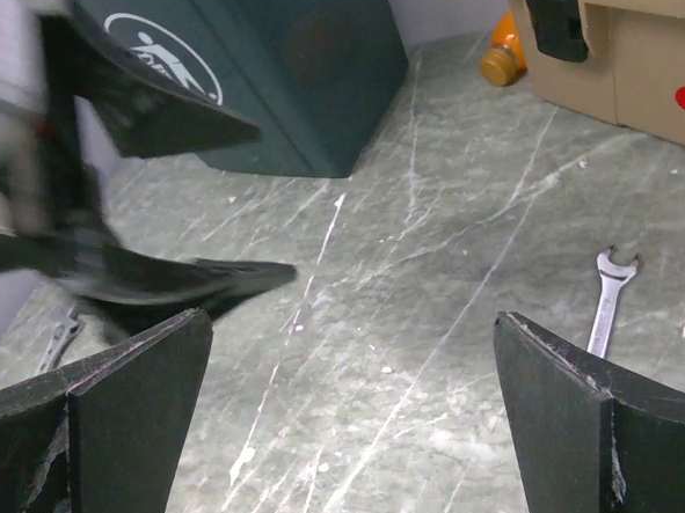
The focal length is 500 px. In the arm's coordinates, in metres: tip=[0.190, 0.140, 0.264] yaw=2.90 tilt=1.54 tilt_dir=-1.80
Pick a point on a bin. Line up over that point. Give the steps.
Bin: at (266, 65)
Going straight down, the gripper lands at: (524, 506)
Gap right in the picture ≈ -0.139 m
Gap up in the picture ≈ 0.353 m
Picture right, in the arm's axes = (cos(yaw), sin(yaw)) = (cos(2.90), sin(2.90)) = (-0.971, 0.239)
Picture up, in the arm's axes = (-sin(yaw), cos(yaw)) = (-0.239, -0.971)
Move = gap right * picture right + gap up * picture up = -0.139 * (-0.971, 0.239) + 0.353 * (-0.239, -0.971) = (0.051, -0.376) m
Target = tip + move = (0.190, 0.140) + (0.051, -0.376) = (0.241, -0.236) m
Length of the move = sqrt(0.051^2 + (-0.376)^2) = 0.379 m
Lined up before moving (within 0.02 m)? 0.379 >= 0.02, so no
